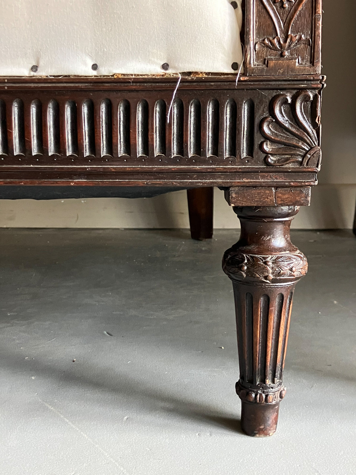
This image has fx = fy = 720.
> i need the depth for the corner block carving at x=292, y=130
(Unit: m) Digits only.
0.60
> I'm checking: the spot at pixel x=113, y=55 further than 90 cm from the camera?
no
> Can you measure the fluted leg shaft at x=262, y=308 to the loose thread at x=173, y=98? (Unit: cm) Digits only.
21
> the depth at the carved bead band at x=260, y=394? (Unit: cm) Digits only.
66
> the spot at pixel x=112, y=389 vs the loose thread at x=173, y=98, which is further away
spot at pixel x=112, y=389
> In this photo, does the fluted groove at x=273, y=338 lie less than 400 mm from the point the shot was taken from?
no
